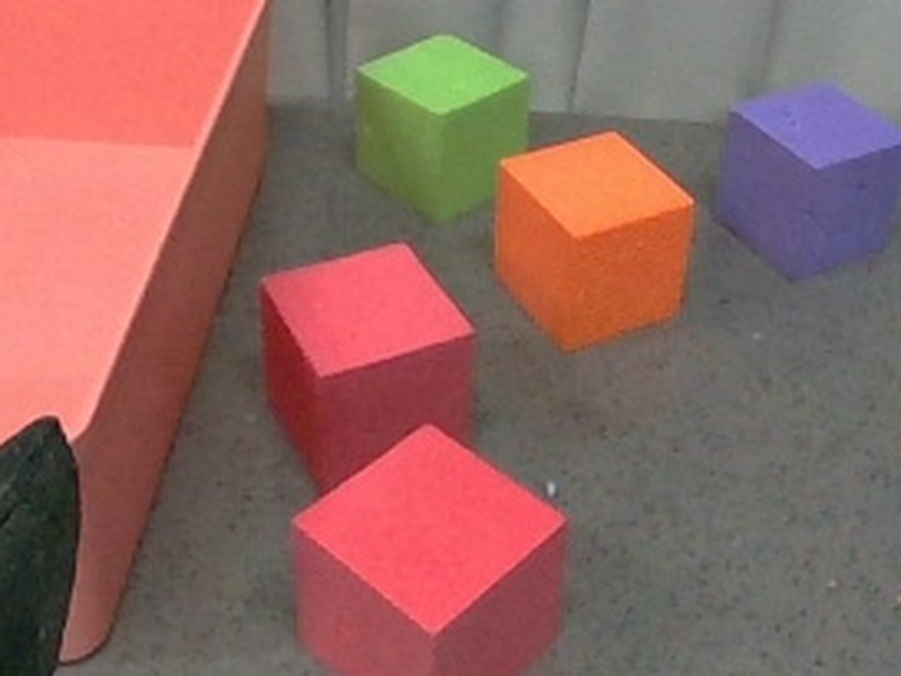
With x set to the purple cube at (x=810, y=169)'s center column, would img[:, x:] contain the resting block at (x=599, y=225)'s center?
(A) no (B) yes
Answer: A
In this frame rotated by 180 degrees, is the purple cube at (x=810, y=169) to the left or right of the resting block at (x=599, y=225)?
(A) left (B) right
Answer: A
